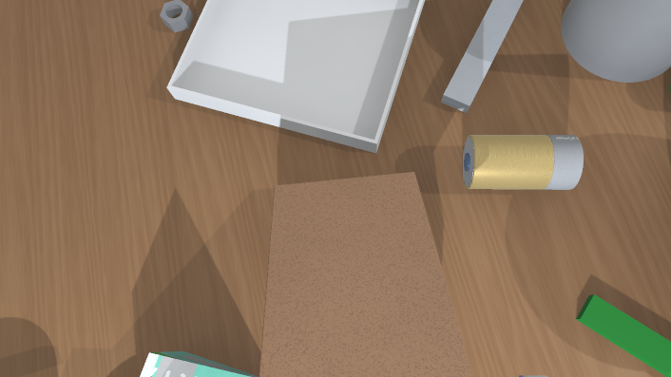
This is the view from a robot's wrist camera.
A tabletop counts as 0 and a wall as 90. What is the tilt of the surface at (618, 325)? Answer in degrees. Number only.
0
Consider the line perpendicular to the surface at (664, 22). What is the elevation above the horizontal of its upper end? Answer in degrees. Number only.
0
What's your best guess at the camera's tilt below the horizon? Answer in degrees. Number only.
71
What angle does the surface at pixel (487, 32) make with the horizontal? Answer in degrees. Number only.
0
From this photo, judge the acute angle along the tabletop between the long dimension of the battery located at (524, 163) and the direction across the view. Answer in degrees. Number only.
2
